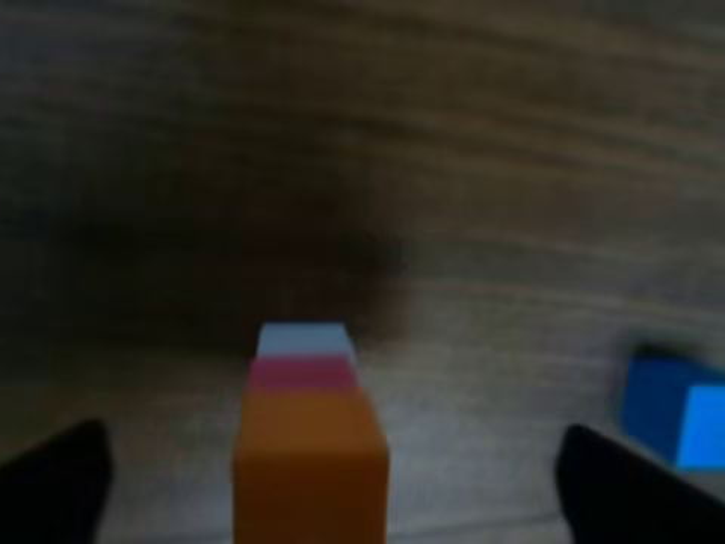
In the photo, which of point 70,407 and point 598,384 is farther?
point 598,384

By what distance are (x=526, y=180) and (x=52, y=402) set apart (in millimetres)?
164

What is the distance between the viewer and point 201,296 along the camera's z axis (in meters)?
0.15

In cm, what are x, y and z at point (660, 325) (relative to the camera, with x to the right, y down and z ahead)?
(10.2, 1.8, 17.4)

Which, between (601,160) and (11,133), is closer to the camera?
(11,133)

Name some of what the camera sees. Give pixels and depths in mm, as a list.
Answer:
- orange cube [310, 460]: 78 mm
- pink cube [304, 372]: 113 mm
- pale cube [304, 340]: 138 mm

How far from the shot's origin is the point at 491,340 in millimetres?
165

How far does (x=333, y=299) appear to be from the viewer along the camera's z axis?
0.15 metres

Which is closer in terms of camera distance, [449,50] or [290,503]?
[290,503]

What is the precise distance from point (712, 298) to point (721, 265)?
1.2cm

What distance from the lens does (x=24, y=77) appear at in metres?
0.13

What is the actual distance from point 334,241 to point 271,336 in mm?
35

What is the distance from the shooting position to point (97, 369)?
14.5cm

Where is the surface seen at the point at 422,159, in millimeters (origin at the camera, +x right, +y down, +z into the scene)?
(18, -35, 154)

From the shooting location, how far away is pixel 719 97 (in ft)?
0.55

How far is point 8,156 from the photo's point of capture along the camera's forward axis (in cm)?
13.4

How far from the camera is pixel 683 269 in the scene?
0.17 meters

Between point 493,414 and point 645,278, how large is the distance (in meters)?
0.07
